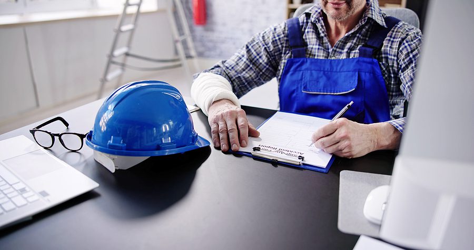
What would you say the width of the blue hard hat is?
I'd put it at 7.9 in.
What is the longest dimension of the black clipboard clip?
Looks like 4.4 in.
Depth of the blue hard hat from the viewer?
Roughly 41.0 in.
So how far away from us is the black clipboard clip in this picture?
Somewhere near 44.0 in.
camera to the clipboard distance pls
The depth is 47.3 in.
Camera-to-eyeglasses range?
The depth is 48.2 in.
